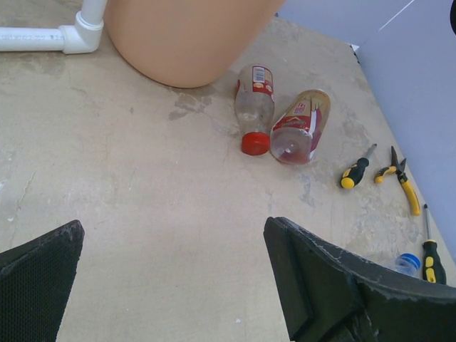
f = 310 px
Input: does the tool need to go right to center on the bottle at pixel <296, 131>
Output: Yes.
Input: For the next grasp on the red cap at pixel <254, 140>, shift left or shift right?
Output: right
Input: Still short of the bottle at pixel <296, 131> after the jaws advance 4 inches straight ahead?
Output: Yes.
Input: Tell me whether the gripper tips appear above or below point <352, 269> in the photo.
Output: Above.
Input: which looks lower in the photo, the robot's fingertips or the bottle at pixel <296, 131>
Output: The robot's fingertips.
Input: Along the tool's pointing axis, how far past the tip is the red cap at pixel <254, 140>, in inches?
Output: 9.8
